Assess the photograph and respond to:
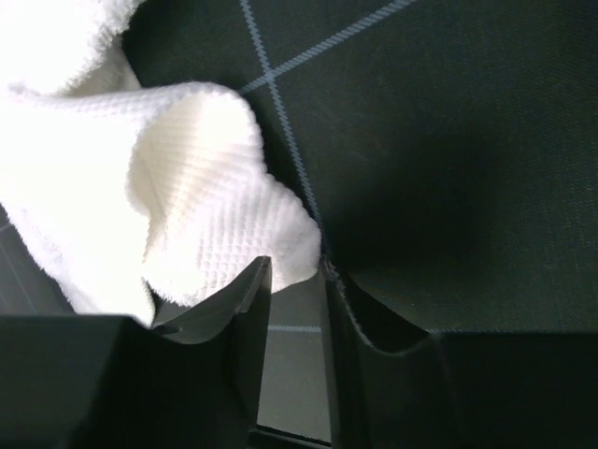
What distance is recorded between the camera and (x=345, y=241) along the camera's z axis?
142mm

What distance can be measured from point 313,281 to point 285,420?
101 millimetres

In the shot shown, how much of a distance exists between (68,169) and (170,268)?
0.061 m

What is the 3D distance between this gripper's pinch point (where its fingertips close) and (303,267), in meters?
0.010

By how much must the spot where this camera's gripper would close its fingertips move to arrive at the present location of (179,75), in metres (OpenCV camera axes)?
(-0.051, -0.084, 0.012)

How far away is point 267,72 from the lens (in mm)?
136

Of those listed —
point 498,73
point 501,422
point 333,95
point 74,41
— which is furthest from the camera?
point 74,41

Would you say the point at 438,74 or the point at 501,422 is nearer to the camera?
the point at 501,422

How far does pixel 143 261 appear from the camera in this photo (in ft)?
0.564

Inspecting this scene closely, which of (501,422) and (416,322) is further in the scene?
(416,322)

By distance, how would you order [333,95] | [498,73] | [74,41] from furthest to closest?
[74,41] > [333,95] > [498,73]

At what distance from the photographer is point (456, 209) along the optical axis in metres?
0.115

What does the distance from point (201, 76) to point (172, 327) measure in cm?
11.6

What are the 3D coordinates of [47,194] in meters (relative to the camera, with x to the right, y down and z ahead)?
(-0.127, -0.015, 0.182)

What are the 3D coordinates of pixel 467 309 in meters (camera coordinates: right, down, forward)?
(0.057, 0.029, 0.124)

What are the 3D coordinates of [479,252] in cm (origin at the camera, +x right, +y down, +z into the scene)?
(5.7, 0.9, 11.5)

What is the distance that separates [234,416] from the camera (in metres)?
0.076

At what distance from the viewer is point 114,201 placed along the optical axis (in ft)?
0.498

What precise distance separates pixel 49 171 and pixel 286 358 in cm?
14.4

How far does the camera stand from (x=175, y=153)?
0.143 m

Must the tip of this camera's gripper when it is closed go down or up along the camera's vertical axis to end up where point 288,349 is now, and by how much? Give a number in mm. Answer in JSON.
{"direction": "down", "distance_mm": 45}

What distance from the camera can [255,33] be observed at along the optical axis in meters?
0.133

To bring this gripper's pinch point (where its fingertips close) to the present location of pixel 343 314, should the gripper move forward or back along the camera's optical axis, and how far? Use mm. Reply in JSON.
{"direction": "back", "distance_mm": 60}

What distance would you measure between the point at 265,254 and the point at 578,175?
10.2 cm

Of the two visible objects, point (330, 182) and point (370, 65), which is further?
point (330, 182)

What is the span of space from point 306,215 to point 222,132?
45 mm

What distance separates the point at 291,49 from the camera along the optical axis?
0.416 feet
